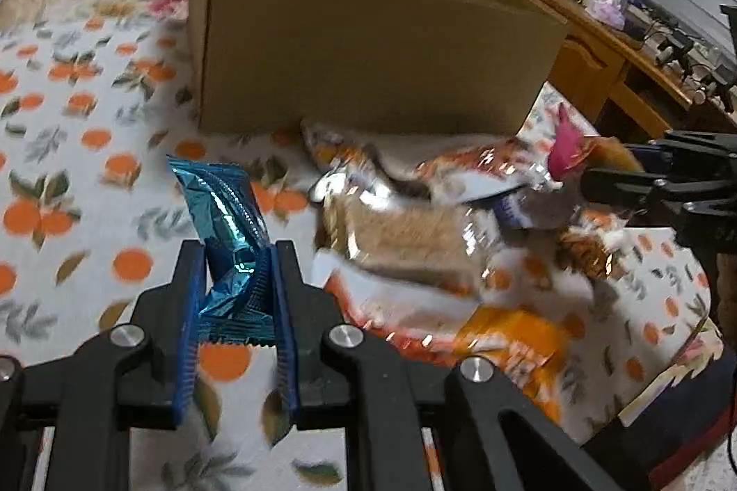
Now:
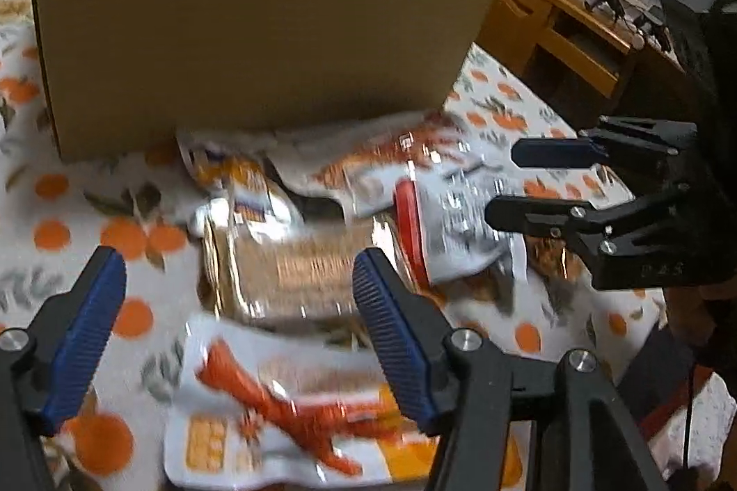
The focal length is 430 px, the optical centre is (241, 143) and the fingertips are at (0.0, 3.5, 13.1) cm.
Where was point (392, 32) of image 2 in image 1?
[485, 58]
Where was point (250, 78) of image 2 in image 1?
[369, 82]
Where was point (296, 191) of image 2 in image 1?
[396, 178]
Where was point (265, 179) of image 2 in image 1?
[373, 165]
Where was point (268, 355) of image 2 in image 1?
[371, 292]
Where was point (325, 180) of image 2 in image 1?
[420, 172]
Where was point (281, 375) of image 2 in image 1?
[381, 308]
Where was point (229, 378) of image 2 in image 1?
[342, 304]
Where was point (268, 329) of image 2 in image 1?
[373, 273]
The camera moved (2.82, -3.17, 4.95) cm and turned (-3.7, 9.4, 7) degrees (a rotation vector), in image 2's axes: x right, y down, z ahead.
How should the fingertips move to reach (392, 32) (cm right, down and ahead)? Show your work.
In image 1: (485, 58)
Lens distortion: too large to triangulate
Estimated depth ≈ 25.7 cm
Right of the camera ≈ 9.7 cm
Down from the camera ≈ -7.2 cm
Offset = (right, down, depth) − fingertips = (9.7, -7.2, 25.7) − (0.0, 3.5, 13.1) = (9.7, -10.7, 12.6) cm
Is that point where the fingertips would close? no
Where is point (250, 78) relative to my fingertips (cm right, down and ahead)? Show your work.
In image 1: (369, 82)
Lens distortion: too large to triangulate
Estimated depth ≈ 24.5 cm
Right of the camera = (x − centre x) × depth / focal length = (250 − 241) × 24.5 / 430 = 0.5 cm
Down from the camera = (y − centre y) × depth / focal length = (78 − 143) × 24.5 / 430 = -3.7 cm
Offset = (right, down, depth) − fingertips = (0.5, -3.7, 24.5) − (0.0, 3.5, 13.1) = (0.5, -7.2, 11.4) cm
Is that point where the fingertips would close? no
